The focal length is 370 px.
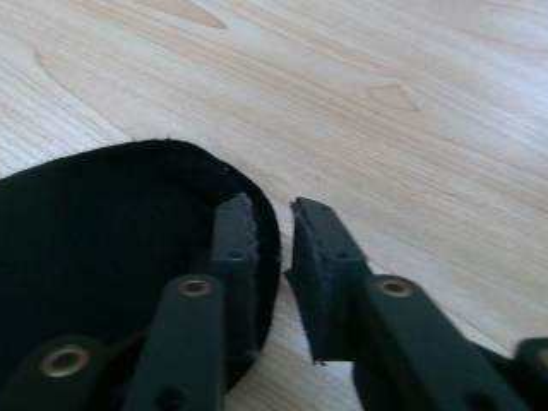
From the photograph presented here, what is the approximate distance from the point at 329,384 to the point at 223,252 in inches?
2.40

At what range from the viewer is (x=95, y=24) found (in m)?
0.144

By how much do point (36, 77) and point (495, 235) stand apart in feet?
0.576

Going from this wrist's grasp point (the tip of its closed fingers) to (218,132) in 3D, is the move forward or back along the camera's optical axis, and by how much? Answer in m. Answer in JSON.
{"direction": "forward", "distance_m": 0.022}

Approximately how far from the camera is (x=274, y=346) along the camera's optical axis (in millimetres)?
112

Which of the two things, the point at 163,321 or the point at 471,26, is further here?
the point at 471,26

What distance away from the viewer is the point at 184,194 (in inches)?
4.00

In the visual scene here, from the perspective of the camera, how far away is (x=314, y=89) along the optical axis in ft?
0.480

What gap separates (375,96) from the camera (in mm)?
149

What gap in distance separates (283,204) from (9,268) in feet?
0.269

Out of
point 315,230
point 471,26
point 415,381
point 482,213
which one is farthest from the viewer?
point 471,26

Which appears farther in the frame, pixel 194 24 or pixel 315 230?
pixel 194 24

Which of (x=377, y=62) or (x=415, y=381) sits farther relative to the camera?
(x=377, y=62)

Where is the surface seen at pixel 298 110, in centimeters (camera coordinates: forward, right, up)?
(14.2, 0.9, 3.6)

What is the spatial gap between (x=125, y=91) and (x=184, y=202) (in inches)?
2.48

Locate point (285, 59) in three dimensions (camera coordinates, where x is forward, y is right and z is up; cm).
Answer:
(15.0, 0.4, 5.9)

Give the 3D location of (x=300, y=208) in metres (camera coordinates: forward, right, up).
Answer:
(0.099, 0.007, -0.001)

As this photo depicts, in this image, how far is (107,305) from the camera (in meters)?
0.089

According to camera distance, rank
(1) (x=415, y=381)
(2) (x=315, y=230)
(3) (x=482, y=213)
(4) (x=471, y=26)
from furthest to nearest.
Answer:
1. (4) (x=471, y=26)
2. (3) (x=482, y=213)
3. (2) (x=315, y=230)
4. (1) (x=415, y=381)

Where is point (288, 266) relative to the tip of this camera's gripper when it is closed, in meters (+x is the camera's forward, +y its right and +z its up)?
(-0.013, 0.006, -0.008)

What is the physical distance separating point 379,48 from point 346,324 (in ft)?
0.403

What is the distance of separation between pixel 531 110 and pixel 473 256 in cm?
6.9

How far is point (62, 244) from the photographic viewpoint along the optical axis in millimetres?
92

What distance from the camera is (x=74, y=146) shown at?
4.91 inches

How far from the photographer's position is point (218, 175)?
0.344 feet

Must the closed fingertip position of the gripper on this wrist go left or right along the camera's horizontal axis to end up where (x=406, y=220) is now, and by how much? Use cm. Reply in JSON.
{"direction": "right", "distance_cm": 4.7}

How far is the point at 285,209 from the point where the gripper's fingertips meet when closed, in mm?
15
